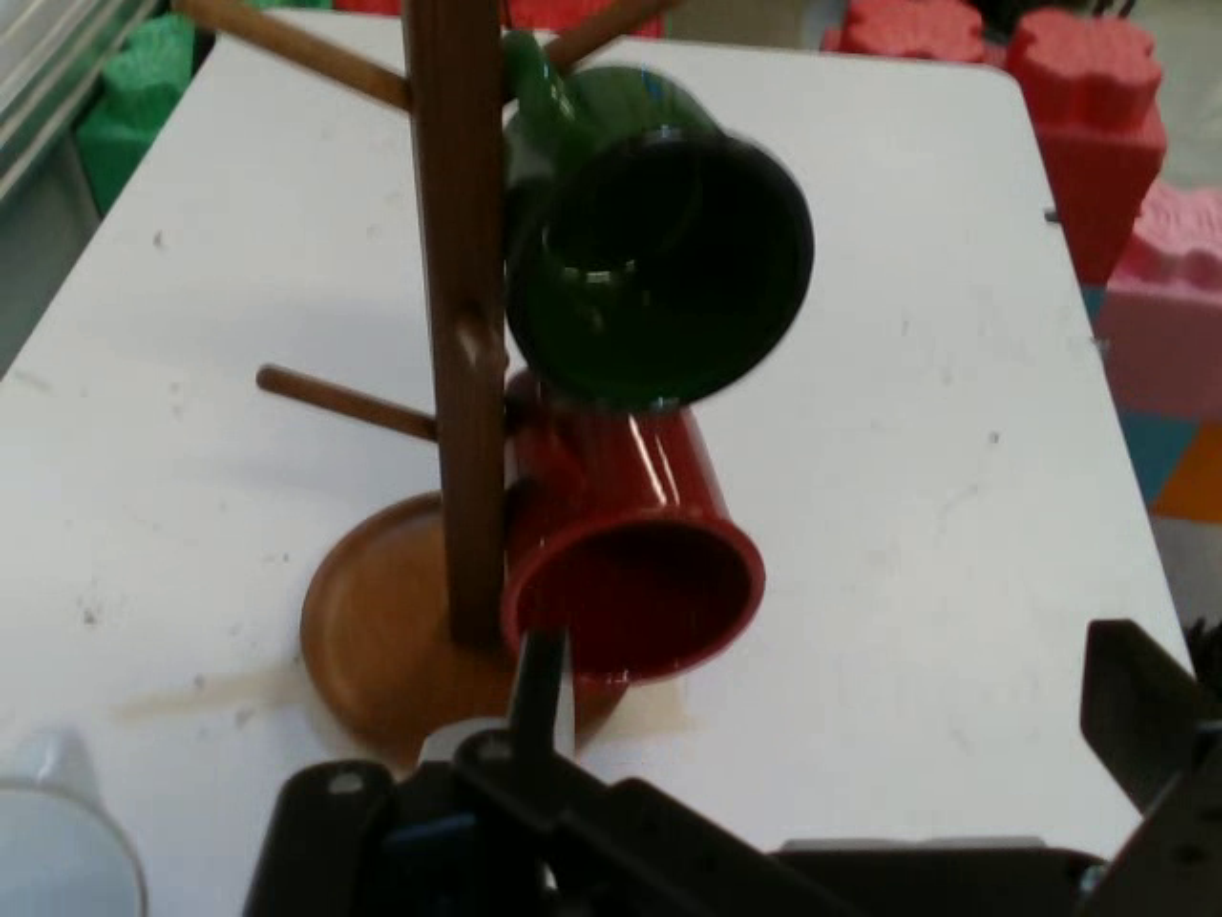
When the white mug at (69, 864) is spotted after the red mug at (625, 553) during a straight side-to-side glance across the photo, toward which side, left or right, is the glance moving? left
If someone named the wrong side of the white mug at (69, 864) for the red mug at (625, 553) from the camera's view, which side would the error say: right or left? left
